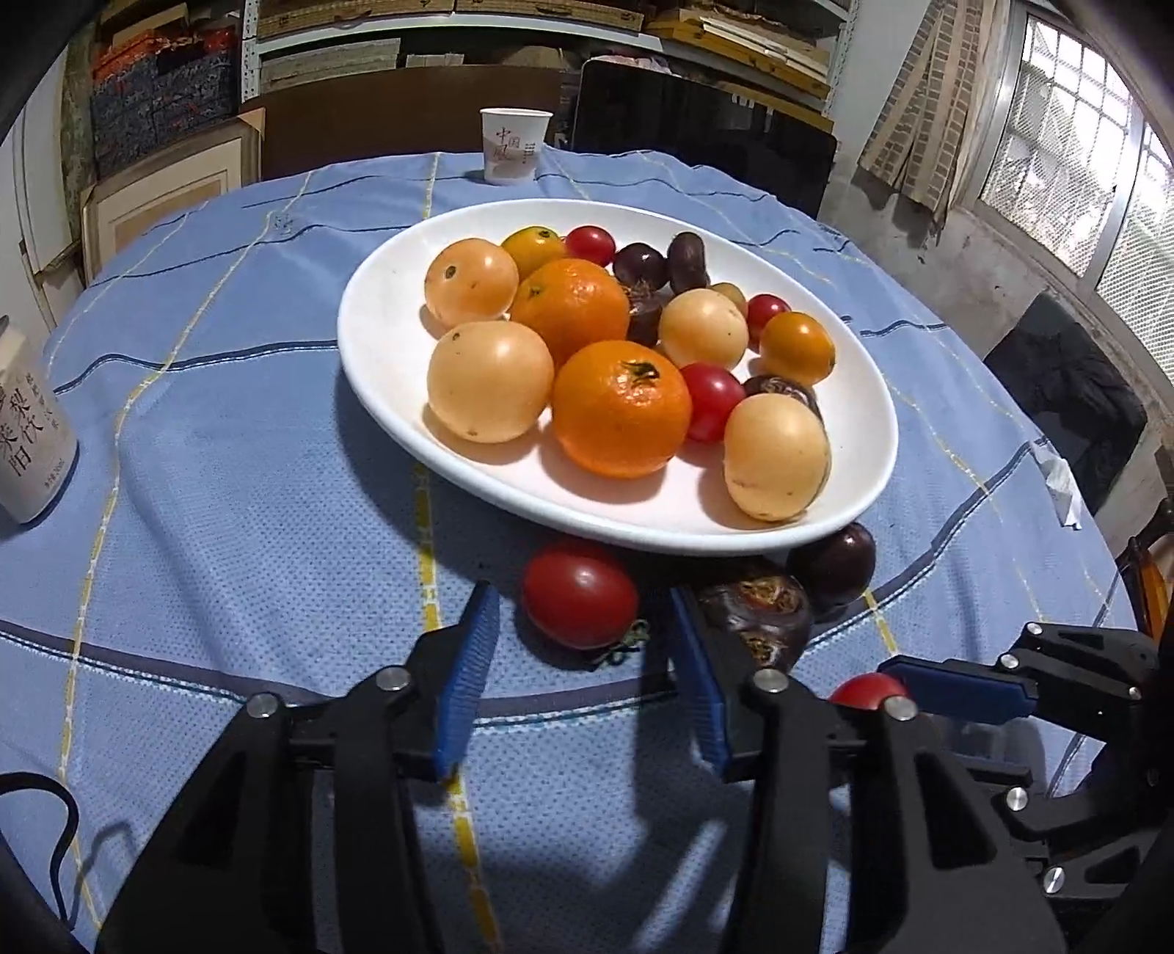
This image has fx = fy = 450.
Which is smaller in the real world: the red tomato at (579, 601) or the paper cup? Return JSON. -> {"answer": "red tomato"}
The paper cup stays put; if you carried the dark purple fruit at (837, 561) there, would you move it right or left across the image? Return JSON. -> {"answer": "left"}
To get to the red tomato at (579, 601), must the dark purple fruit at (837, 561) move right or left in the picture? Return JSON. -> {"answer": "left"}
